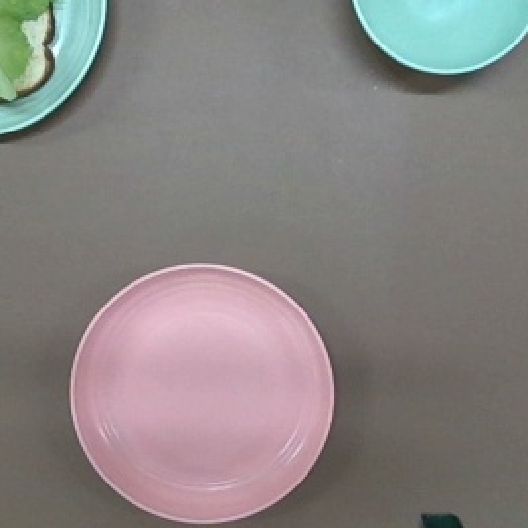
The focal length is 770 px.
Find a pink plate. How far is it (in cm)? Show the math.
Position in the image: (204, 376)
Edges: (72, 394), (333, 394)
Span in the image = 333 - 72 = 261 px
Real span: about 19.7 cm
Depth = focal length * real span / span in the image = 770 * 19.7 / 261 = 58.1 cm
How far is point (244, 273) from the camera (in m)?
0.57
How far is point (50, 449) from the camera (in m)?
0.60
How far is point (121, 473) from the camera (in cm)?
58.5
